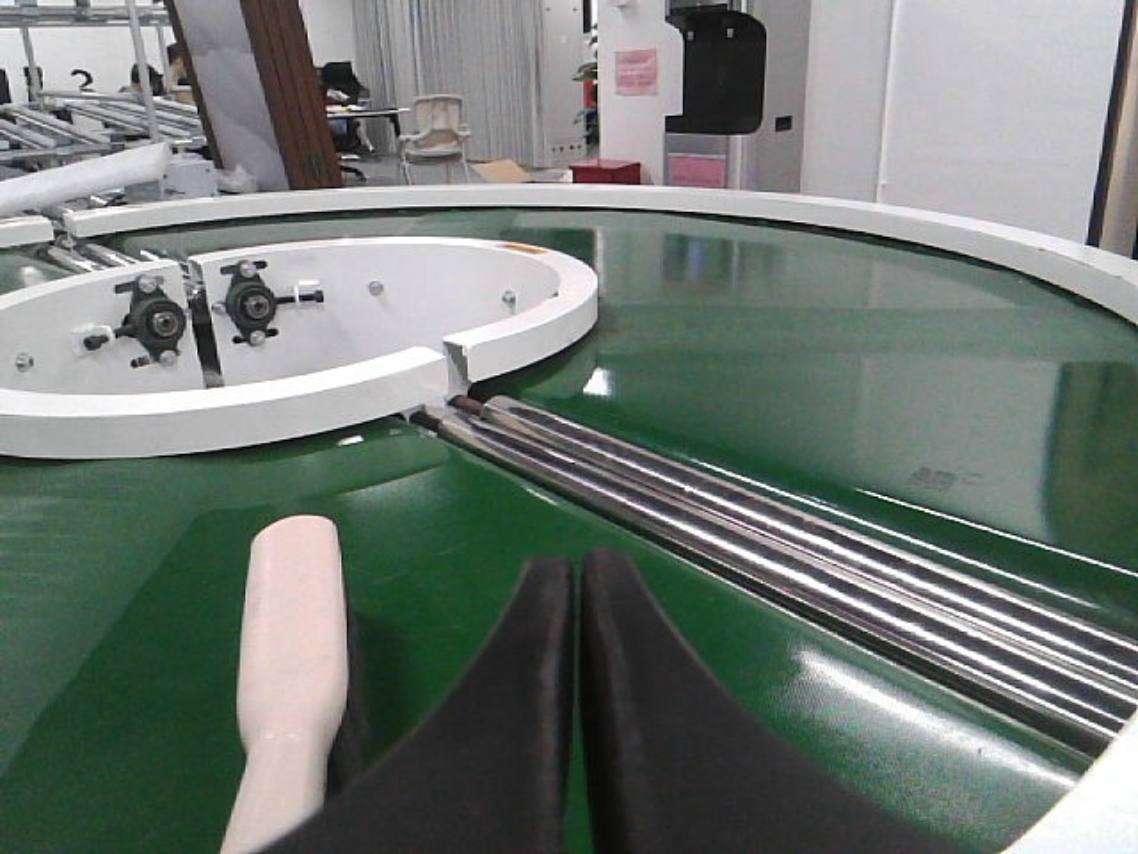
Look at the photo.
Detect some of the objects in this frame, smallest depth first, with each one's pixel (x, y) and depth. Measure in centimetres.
beige plastic handle: [294, 648], 31.4 cm
metal rod: [1083, 710], 35.9 cm
metal rod: [1078, 643], 39.7 cm
white curved rail: [1110, 280], 85.7 cm
black metal valve: [153, 319], 100.9 cm
black metal valve: [249, 303], 109.3 cm
white curved rail: [402, 324], 115.4 cm
white curved rail: [15, 232], 138.1 cm

